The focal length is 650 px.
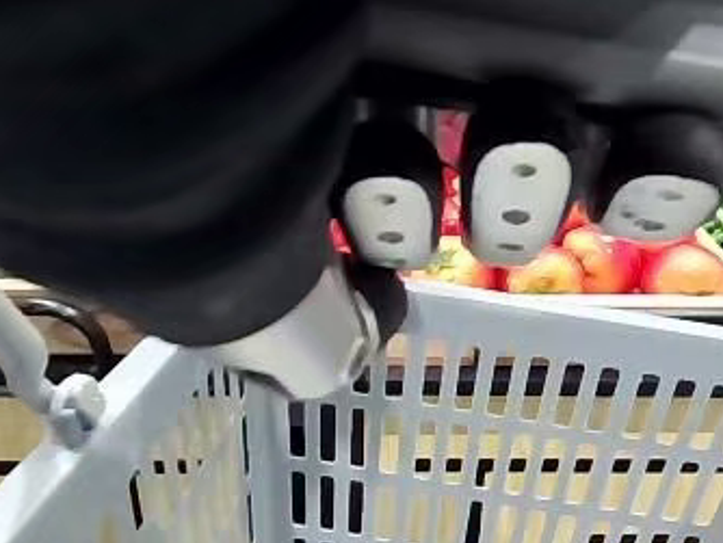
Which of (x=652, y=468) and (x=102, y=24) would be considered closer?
(x=102, y=24)

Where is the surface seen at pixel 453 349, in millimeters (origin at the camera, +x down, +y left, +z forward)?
(36, -43, 300)

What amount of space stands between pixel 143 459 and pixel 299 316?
5.24 inches

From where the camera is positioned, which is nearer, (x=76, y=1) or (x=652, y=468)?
(x=76, y=1)

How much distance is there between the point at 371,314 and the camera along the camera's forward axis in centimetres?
10.7

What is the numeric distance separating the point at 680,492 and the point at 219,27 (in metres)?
0.376

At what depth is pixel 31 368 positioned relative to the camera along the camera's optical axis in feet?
0.478

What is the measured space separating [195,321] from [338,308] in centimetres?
2.3

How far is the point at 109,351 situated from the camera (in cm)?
45.5

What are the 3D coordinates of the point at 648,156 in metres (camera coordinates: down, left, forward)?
(-0.014, -0.034, 0.076)

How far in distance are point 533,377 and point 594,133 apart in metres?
0.252

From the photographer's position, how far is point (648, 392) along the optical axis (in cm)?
31.9

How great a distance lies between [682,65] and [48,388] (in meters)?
0.150

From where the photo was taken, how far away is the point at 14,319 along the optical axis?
132 millimetres

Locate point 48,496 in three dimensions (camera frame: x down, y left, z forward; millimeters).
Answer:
(54, 74, 157)

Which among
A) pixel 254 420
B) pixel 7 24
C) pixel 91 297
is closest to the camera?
pixel 7 24

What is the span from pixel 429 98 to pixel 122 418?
0.471 ft

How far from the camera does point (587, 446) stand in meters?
0.316

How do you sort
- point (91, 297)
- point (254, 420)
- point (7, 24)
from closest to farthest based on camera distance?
point (7, 24)
point (91, 297)
point (254, 420)

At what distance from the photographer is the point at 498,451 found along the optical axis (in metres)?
0.325

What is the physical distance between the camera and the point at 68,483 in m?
0.164

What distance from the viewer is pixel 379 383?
31.3 centimetres

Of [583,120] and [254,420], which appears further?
[254,420]
